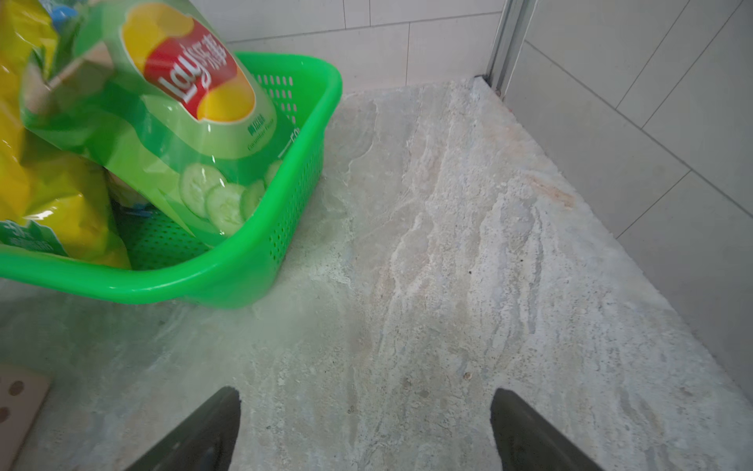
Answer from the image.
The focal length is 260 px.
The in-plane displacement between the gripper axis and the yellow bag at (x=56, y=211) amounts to 0.22 m to the left and 0.03 m up.
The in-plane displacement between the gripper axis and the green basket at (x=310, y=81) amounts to 0.06 m to the left and 0.11 m up.
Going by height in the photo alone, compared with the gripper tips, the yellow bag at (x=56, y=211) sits higher.
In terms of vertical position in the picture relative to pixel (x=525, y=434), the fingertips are further up.
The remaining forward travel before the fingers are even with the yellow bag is 0.12 m.
